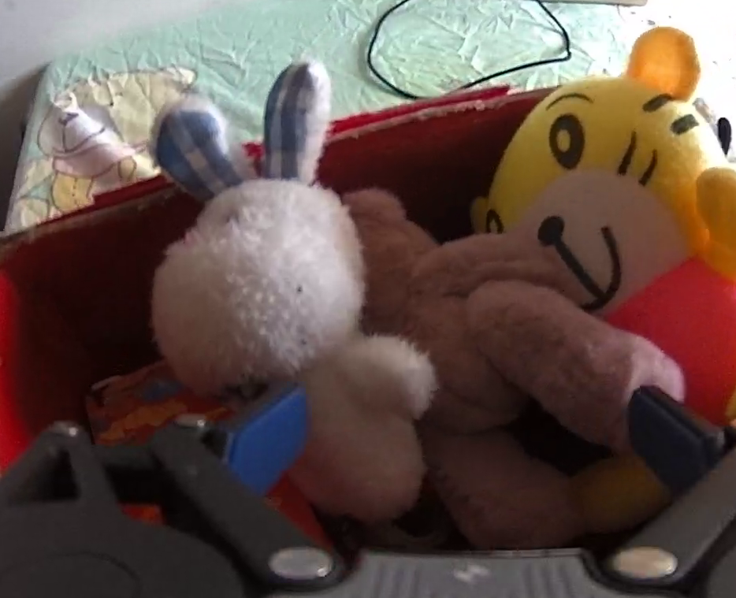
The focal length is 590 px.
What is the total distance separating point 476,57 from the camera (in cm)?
49.5

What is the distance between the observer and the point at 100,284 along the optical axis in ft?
0.748

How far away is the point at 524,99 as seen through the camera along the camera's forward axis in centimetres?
23.6

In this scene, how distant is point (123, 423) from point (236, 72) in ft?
1.151

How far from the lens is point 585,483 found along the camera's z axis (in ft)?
0.596

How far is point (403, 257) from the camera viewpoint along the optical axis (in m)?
0.218

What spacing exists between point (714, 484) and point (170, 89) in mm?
503

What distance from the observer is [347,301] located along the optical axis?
0.178 metres

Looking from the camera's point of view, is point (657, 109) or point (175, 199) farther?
point (175, 199)

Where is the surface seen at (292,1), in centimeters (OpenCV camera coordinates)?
(-9.1, -31.2, 56.7)

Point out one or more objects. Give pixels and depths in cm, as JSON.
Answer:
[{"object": "yellow tiger", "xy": [622, 183], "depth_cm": 18.2}, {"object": "brown plush", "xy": [503, 349], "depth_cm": 18.2}, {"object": "white rabbit", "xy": [268, 294], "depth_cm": 16.7}, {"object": "red box", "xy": [15, 294], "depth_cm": 20.5}]

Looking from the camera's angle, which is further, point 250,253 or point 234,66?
point 234,66

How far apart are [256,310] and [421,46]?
0.423m

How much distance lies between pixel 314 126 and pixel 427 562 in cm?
16.0

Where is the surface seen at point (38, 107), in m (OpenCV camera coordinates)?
(-0.320, -0.167, 0.470)

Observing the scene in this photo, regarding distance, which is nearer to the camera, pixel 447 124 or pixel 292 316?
pixel 292 316

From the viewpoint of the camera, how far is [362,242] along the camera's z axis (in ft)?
0.730

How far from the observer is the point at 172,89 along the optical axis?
0.472 metres
